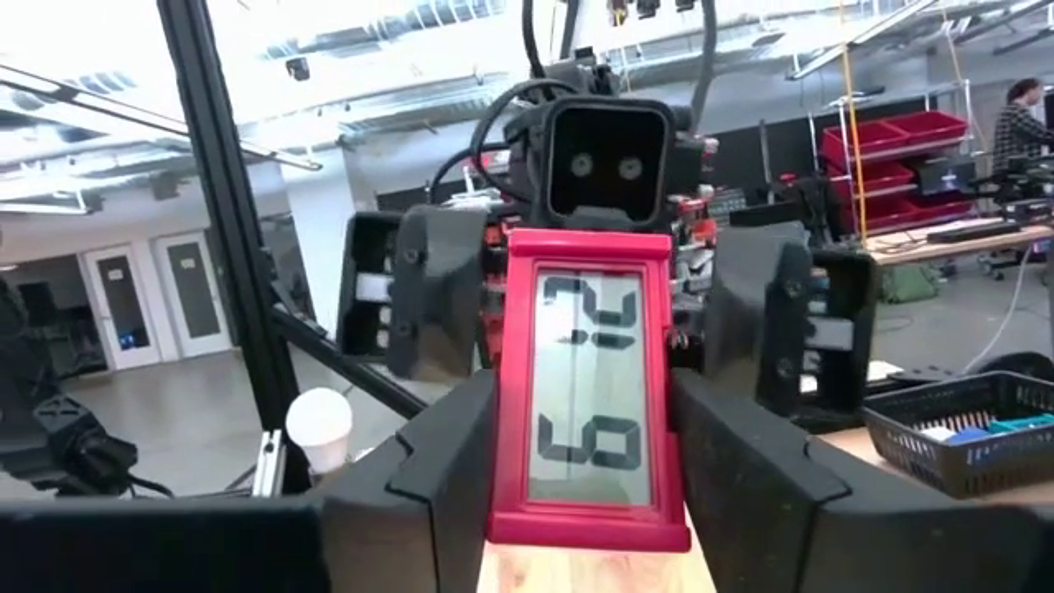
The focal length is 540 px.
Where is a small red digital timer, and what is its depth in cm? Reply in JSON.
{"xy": [587, 470], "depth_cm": 9.9}
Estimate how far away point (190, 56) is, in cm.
52.3
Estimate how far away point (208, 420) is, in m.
3.749
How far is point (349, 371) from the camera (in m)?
0.549
